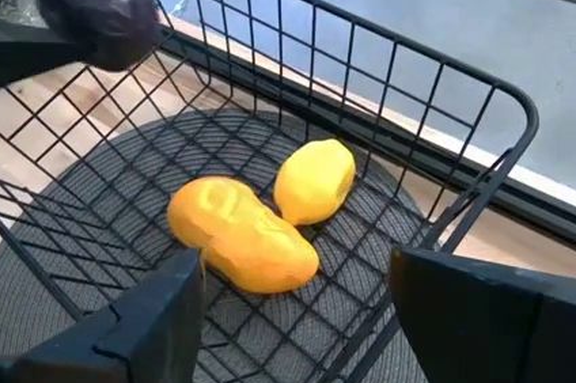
Input: How wide does the small yellow lemon measure?
Output: 3in
Input: Range to the small yellow lemon?
Output: 12in
Input: the depth at the orange mango?
Output: 11in
Input: Estimate the true distance between the small yellow lemon at (314, 178) and the orange mango at (239, 235).
Output: 3in
